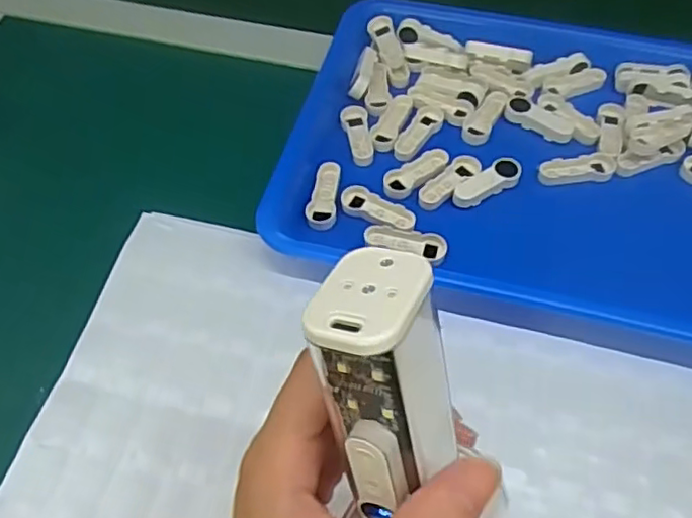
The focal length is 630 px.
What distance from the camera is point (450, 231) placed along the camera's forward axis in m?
0.403

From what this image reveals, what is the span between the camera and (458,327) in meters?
0.369

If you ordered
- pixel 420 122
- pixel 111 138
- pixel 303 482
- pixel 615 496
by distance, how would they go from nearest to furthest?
pixel 303 482
pixel 615 496
pixel 420 122
pixel 111 138

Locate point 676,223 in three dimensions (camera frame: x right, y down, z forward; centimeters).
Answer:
(21.4, -2.3, 41.0)

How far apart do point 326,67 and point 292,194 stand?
0.381 feet

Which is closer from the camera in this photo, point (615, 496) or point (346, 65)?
point (615, 496)

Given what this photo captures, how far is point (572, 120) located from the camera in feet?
1.461

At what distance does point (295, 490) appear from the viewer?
0.208 m

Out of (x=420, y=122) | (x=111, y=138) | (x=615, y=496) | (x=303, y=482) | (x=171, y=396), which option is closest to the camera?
(x=303, y=482)

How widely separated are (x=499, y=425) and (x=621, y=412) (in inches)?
2.65

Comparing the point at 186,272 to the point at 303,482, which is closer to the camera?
the point at 303,482

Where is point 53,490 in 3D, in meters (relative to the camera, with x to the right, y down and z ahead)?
(-0.151, 0.119, 0.326)

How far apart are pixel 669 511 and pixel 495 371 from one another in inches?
4.19

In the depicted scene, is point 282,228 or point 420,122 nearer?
point 282,228

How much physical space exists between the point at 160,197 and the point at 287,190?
0.261 m

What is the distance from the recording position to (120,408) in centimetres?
34.8

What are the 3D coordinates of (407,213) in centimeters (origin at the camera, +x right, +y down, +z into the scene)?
(3.9, -2.9, 40.3)

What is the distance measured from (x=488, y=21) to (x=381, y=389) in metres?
0.399

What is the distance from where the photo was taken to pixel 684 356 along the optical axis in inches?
14.26

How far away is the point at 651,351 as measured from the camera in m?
0.366

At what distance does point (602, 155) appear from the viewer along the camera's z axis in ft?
1.402

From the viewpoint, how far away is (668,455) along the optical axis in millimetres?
328

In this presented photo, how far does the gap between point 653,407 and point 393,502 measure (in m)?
0.205
